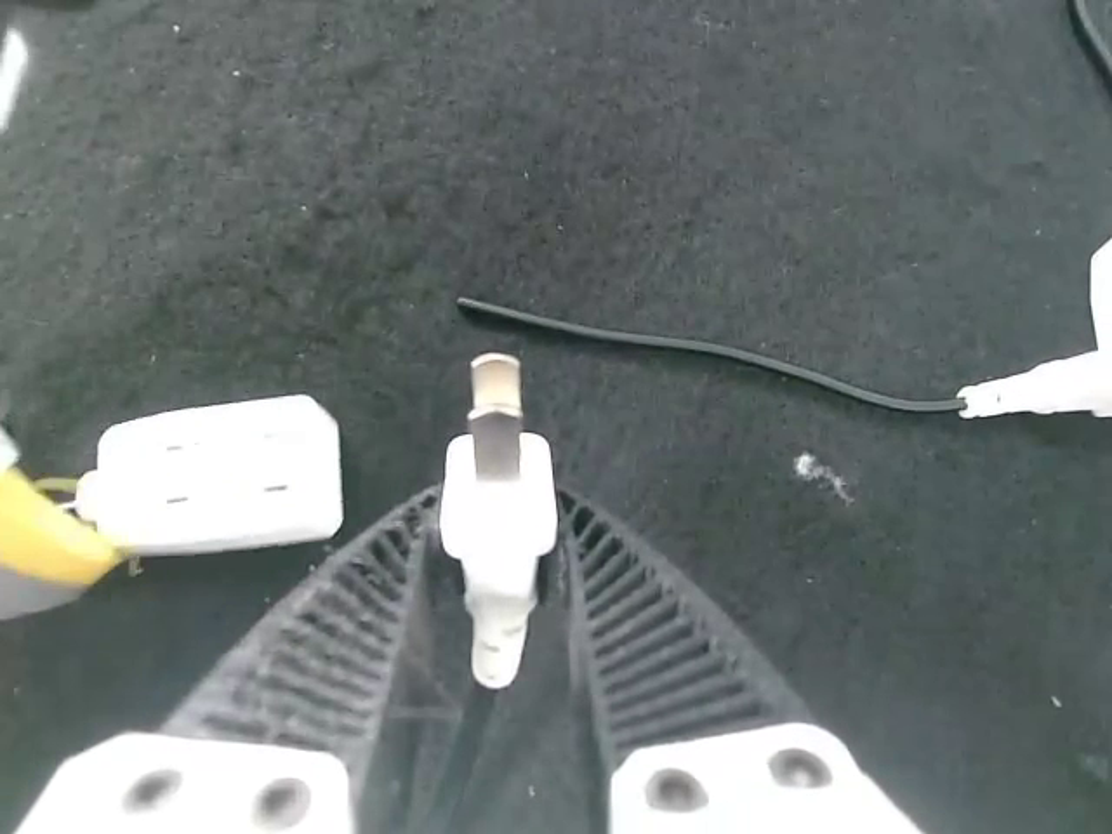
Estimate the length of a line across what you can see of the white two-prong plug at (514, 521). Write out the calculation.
Physical size ≈ 1.7 cm
Edges: (440, 521), (556, 521)
Size in pixels = 556 − 440 = 116 px
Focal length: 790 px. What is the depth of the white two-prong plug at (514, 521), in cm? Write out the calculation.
Depth = focal length × physical size ÷ size in pixels = 790 × 1.7 ÷ 116 = 11.6 cm
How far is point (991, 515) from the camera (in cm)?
19.1
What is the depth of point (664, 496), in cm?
19.0
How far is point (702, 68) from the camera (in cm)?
22.1
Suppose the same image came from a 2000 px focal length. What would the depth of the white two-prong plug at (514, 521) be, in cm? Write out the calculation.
Depth = focal length × physical size ÷ size in pixels = 2000 × 1.7 ÷ 116 = 29.3 cm
